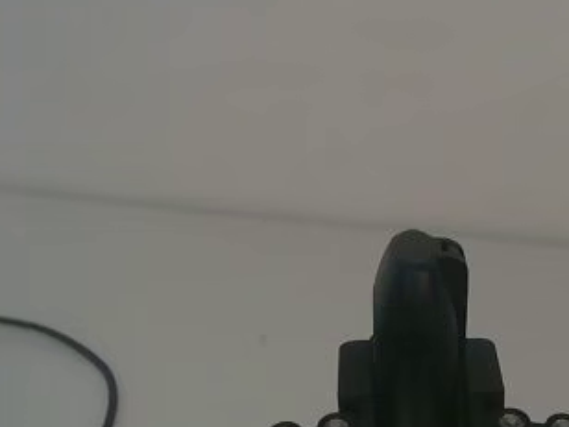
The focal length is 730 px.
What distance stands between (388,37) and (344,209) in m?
0.147

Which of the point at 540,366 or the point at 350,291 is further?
the point at 350,291

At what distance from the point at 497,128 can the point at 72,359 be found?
326 millimetres

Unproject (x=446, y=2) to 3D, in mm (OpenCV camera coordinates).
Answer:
(112, -146, 496)

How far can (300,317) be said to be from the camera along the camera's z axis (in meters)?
0.472

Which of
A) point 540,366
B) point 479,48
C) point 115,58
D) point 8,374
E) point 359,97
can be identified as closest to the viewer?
point 540,366

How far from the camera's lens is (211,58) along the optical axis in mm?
573

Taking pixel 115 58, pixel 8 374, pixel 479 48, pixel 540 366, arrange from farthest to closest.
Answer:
pixel 115 58
pixel 479 48
pixel 8 374
pixel 540 366

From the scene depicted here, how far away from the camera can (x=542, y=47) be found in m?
0.487

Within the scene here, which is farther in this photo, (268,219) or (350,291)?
(268,219)

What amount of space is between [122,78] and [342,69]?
0.601ft

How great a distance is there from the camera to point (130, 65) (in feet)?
1.964

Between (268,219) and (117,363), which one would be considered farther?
(268,219)

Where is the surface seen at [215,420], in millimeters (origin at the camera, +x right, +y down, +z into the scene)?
(-35, 108, 389)

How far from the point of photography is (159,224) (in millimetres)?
606

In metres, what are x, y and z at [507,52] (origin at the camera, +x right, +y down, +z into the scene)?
(0.156, -0.113, 0.497)

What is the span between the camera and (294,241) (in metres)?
0.567

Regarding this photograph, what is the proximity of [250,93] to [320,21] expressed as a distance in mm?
82

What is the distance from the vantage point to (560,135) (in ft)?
1.672

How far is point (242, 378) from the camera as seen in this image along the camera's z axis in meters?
0.419

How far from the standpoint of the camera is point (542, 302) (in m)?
0.470

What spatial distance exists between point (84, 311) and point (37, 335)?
0.033 meters

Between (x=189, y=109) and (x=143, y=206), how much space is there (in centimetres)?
9.8
